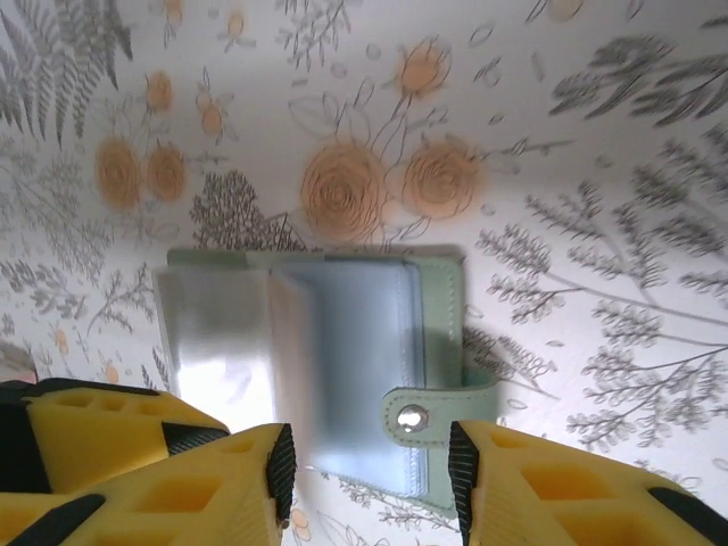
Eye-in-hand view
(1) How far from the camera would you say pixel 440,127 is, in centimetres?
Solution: Approx. 15.5 cm
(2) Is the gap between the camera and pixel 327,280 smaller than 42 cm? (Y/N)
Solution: Y
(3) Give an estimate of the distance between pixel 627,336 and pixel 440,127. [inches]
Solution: Approx. 3.6 in
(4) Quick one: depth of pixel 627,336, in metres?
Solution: Approx. 0.139 m
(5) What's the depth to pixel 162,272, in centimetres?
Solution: Approx. 23.5 cm
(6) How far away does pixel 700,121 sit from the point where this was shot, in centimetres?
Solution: Approx. 12.1 cm
